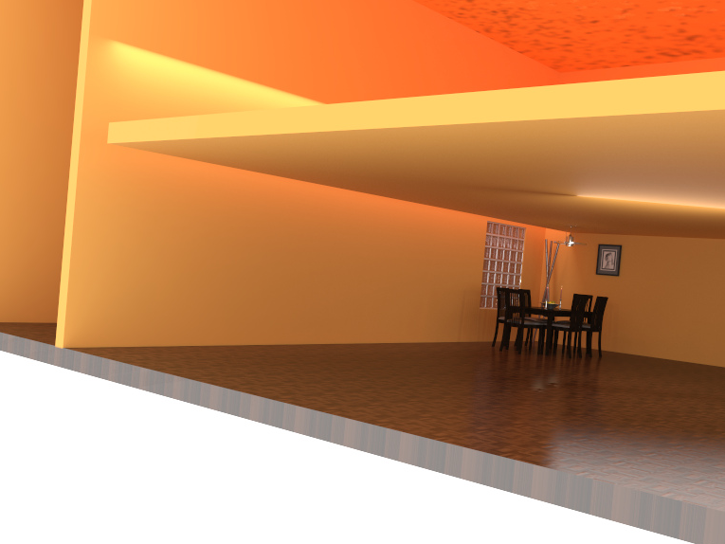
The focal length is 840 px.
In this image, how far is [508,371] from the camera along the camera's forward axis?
8271 mm

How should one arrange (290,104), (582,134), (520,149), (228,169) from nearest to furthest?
1. (582,134)
2. (520,149)
3. (228,169)
4. (290,104)

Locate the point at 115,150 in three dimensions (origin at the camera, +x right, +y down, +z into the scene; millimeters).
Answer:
(-2154, -1060, 7344)

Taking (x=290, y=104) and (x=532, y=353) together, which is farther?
(x=532, y=353)

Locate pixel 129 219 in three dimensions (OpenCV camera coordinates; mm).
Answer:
(-2074, -467, 7493)

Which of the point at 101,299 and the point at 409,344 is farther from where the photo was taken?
the point at 409,344

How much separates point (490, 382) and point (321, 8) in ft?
14.7

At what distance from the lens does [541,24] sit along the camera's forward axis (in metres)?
10.7

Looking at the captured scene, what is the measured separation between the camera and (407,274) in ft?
34.6

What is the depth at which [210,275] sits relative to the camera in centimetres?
823

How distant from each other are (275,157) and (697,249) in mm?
7181

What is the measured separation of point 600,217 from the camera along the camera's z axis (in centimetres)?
965

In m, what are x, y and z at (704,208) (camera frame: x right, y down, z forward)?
(3.12, -0.58, 7.65)

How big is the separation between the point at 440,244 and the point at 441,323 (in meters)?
1.05

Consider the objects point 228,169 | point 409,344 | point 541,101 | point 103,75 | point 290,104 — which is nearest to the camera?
point 541,101

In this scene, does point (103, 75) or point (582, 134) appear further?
point (103, 75)

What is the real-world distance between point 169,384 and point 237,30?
384cm

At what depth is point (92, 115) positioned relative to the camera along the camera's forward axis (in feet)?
23.5

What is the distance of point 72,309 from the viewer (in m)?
7.14

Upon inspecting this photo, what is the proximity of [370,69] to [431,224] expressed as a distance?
7.22ft

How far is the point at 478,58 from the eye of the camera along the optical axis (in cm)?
1139

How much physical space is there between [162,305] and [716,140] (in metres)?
5.16

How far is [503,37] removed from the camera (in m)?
11.5
